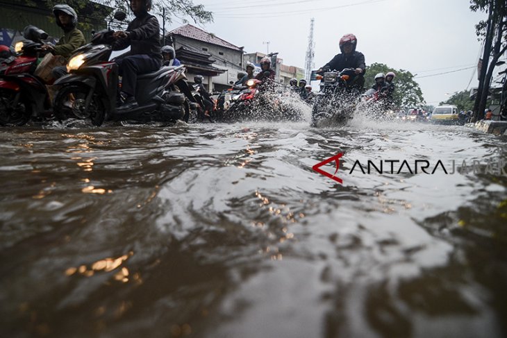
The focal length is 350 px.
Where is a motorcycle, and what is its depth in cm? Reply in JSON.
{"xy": [104, 87], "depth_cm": 466.9}
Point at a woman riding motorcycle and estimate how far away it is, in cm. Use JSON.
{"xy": [68, 36], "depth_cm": 490.7}
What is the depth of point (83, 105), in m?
4.64
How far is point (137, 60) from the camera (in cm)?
489.8
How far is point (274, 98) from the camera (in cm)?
684.7
